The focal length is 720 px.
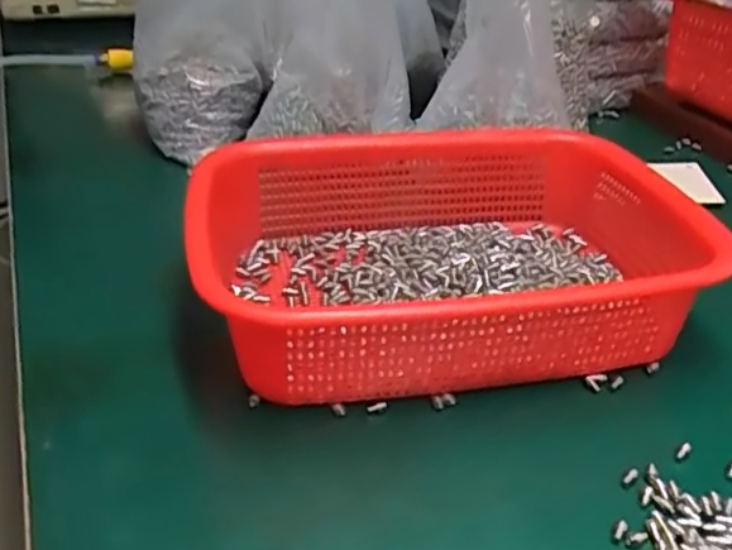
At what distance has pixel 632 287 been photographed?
0.344m

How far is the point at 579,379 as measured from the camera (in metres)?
0.388

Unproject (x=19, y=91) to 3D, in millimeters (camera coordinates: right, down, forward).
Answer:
(-435, -230, 922)

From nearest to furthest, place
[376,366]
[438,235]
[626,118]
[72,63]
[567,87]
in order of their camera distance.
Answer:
[376,366] → [438,235] → [567,87] → [626,118] → [72,63]

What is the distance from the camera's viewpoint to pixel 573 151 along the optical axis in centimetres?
49.6

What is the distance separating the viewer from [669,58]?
69.1cm

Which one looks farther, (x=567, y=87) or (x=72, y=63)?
(x=72, y=63)

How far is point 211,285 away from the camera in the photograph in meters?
0.327

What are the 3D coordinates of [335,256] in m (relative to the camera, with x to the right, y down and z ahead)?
(-0.020, -0.013, 0.482)

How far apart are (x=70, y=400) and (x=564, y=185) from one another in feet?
1.148

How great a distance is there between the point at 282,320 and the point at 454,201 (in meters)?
0.235

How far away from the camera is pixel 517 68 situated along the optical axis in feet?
1.779

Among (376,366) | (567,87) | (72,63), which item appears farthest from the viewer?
(72,63)

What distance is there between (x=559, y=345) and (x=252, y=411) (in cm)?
16.0

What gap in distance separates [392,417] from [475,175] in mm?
212

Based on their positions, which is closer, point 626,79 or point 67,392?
point 67,392

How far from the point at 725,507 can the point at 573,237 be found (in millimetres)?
234

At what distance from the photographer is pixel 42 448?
13.59 inches

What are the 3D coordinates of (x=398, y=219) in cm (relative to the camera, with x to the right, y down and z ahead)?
(2.4, -4.0, 51.6)

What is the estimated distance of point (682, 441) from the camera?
35.1cm

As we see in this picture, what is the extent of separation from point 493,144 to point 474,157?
0.056ft

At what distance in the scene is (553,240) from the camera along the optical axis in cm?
50.4

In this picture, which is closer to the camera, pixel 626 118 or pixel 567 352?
pixel 567 352
